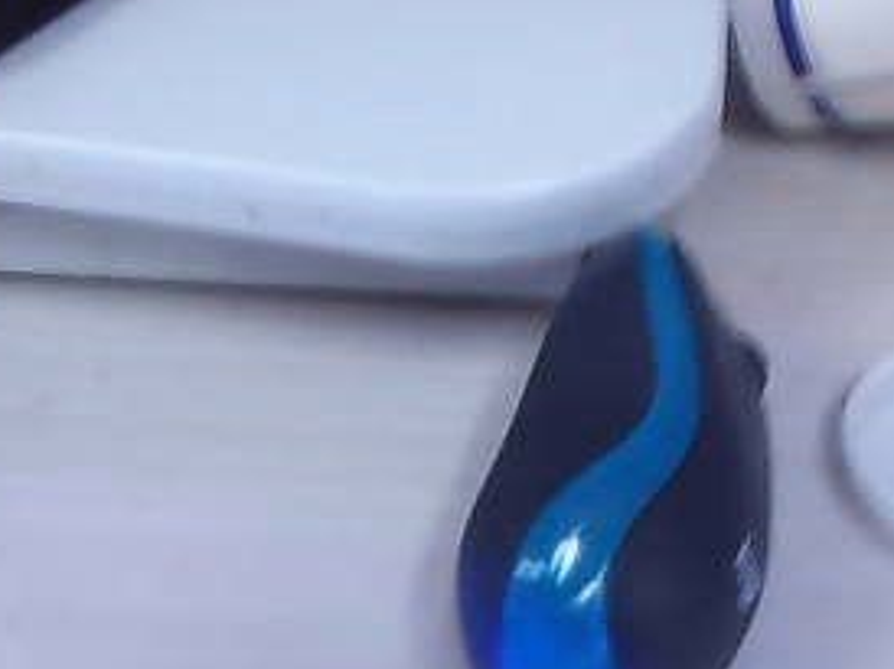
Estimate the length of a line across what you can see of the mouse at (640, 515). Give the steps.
Physical size ≈ 4.3 cm
Edge pixels: (497, 455), (765, 567)
Size in pixels = sqrt((765 - 497)^2 + (567 - 455)^2) = 290 px
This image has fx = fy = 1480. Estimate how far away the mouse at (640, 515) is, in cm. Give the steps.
Depth = focal length * physical size / size in pixels = 1480 * 4.3 / 290 = 21.9 cm
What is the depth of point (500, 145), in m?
0.27
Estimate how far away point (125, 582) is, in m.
0.27
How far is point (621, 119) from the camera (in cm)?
27.1
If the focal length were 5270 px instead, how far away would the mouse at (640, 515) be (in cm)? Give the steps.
Depth = focal length * physical size / size in pixels = 5270 * 4.3 / 290 = 78.1 cm
